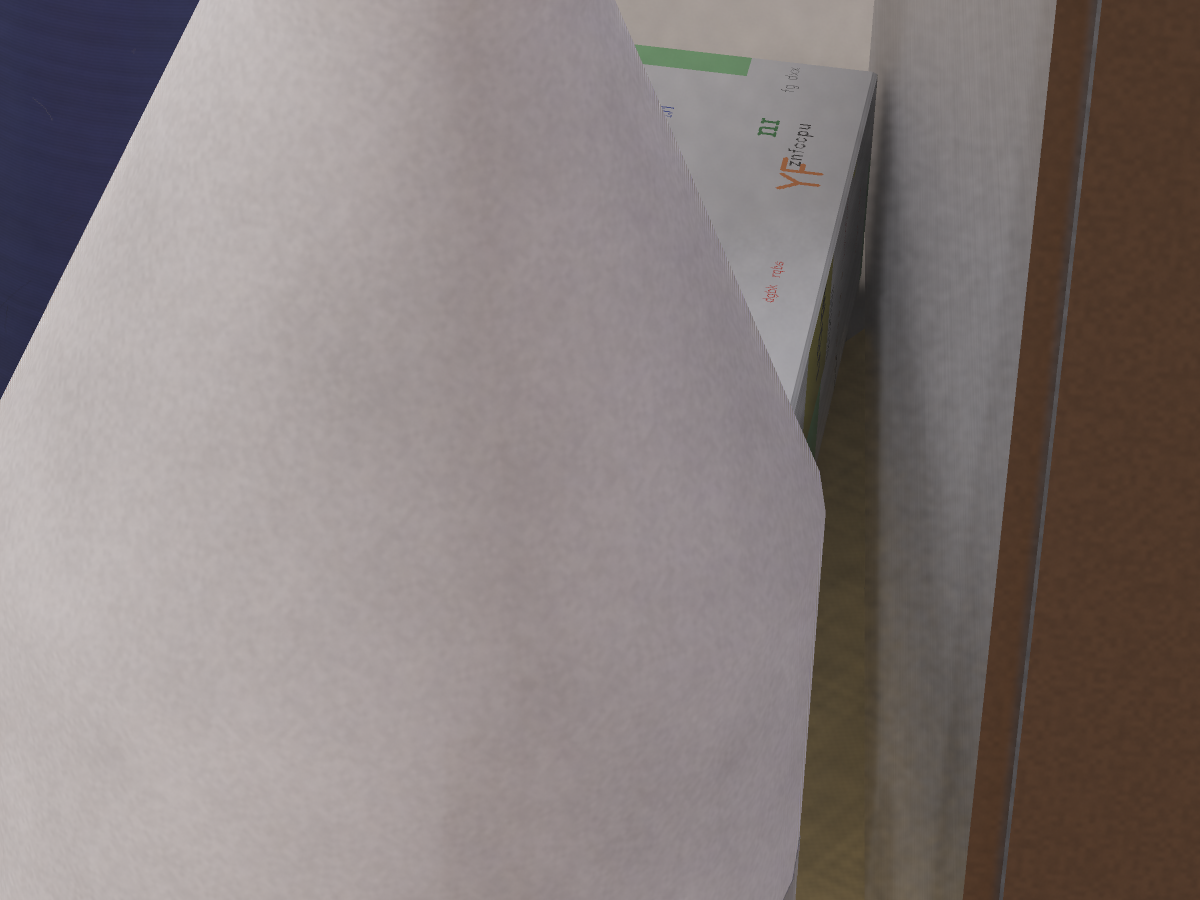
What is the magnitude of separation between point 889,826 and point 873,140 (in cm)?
22.9

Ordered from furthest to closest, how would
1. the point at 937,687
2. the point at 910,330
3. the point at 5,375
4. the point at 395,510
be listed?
the point at 5,375 → the point at 910,330 → the point at 937,687 → the point at 395,510

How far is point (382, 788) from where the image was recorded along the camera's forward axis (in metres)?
0.407

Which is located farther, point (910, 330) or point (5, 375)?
point (5, 375)

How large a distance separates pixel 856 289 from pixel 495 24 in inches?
17.22

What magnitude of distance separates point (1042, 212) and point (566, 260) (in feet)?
0.174

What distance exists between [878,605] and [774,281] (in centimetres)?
7.1

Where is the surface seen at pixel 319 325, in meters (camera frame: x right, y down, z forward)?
(-0.023, -0.010, 0.400)

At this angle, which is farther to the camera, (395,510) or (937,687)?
(937,687)

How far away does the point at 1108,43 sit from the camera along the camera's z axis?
1.380ft

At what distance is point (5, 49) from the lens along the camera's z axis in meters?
0.712

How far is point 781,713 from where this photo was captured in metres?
0.430

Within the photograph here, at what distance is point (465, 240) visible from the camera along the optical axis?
1.308ft

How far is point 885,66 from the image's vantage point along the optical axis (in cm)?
80.4

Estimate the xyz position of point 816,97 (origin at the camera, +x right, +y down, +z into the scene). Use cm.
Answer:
(3.6, -5.8, 80.7)

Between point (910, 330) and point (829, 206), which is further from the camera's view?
point (829, 206)

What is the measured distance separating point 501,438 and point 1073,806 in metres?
0.089

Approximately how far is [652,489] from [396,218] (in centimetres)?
3.3

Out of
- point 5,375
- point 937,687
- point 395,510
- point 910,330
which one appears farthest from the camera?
point 5,375

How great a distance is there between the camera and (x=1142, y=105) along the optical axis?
424 millimetres

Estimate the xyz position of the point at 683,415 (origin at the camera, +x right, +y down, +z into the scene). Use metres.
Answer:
(0.007, -0.003, 0.412)

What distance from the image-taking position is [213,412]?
40.4cm

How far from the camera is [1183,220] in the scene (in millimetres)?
429
